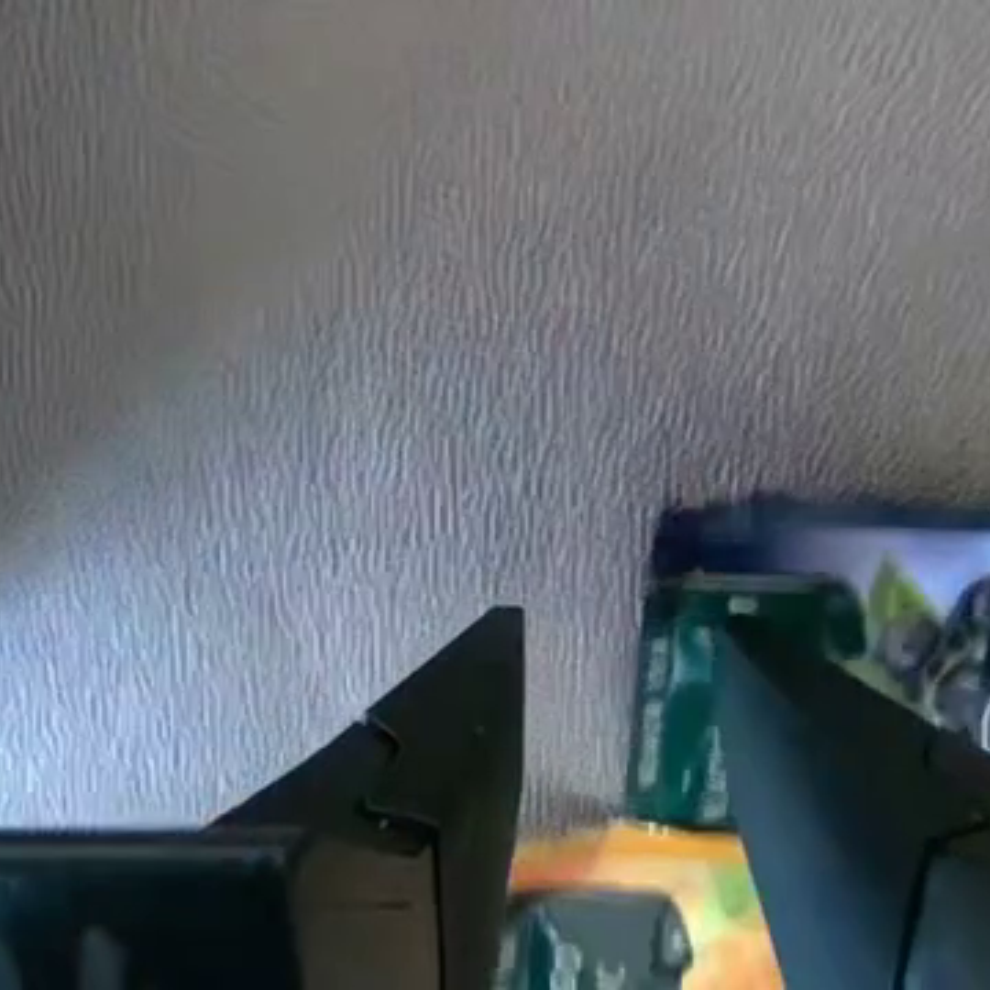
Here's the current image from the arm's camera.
Query: Exercise: find the lateral displacement from the fingertips to the dark blue sachet at (963, 647). Round it.
Result: Best guess: 4 cm to the right.
